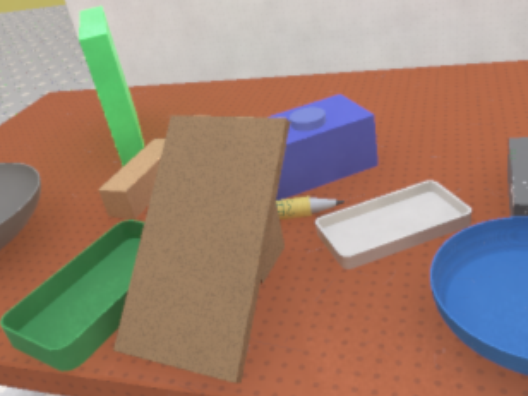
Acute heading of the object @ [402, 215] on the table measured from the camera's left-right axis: 18°
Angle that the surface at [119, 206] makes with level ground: 90°
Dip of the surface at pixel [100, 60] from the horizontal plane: 90°
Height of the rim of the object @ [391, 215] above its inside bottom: 1 cm
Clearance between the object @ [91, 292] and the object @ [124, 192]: 3 cm
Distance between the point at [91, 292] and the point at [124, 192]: 11 cm
